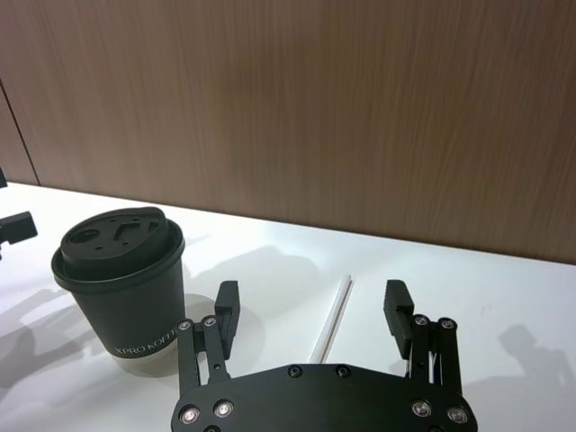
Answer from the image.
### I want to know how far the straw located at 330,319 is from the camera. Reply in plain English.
The straw located at 330,319 is at a depth of 0.321 m.

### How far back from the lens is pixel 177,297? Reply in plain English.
The distance between the lens and pixel 177,297 is 0.272 m.

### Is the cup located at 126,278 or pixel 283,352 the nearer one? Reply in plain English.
Weighing the cup located at 126,278 against pixel 283,352 for camera distance, the nearer is the cup located at 126,278.

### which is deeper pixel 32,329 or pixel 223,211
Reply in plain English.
Of pixel 32,329 and pixel 223,211, the more remote from the camera is pixel 223,211.

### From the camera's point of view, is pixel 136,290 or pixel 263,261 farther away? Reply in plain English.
Between pixel 263,261 and pixel 136,290, the one lying at greater depth is pixel 263,261.

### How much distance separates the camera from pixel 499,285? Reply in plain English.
Pixel 499,285 appears at a camera distance of 0.355 m.

